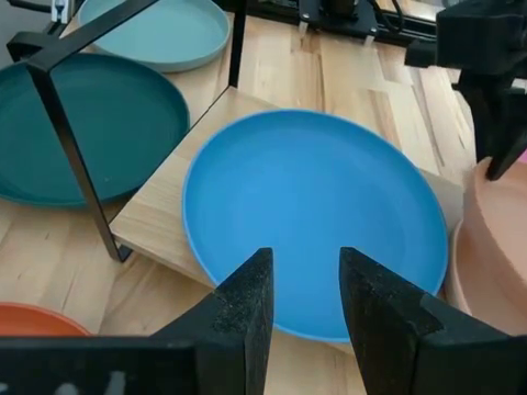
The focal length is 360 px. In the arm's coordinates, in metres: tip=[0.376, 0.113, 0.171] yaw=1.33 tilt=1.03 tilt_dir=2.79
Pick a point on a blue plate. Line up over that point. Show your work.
Blue plate: pixel (311, 209)
Going straight down, the gripper lands at: (246, 378)
Offset right in the picture: about 0.041 m
Offset up in the picture: about 0.116 m
Picture right, in the arm's axes = (cos(yaw), sin(yaw)) = (cos(1.33), sin(1.33)) = (0.238, 0.971)
Picture up, in the arm's axes = (-sin(yaw), cos(yaw)) = (-0.971, 0.238)
Move = offset right * picture right + offset up * picture up = 0.041 * (0.238, 0.971) + 0.116 * (-0.971, 0.238) = (-0.103, 0.067) m
Goal = tip + move = (0.376, 0.113) + (-0.103, 0.067) = (0.273, 0.180) m
Distance to move = sqrt((-0.103)^2 + 0.067^2) = 0.123 m
Already lined up (within 0.02 m)? 0.123 >= 0.02, so no
